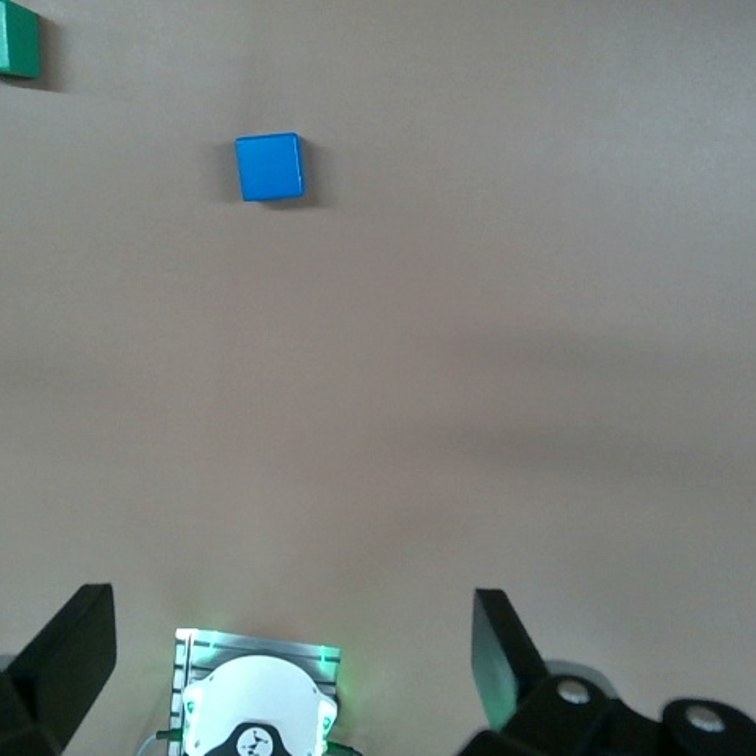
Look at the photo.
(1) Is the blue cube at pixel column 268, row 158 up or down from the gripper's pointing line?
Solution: up
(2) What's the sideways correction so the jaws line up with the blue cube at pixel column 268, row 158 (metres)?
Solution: 0.044 left
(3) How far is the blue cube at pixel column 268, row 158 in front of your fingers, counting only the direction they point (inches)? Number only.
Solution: 13.6
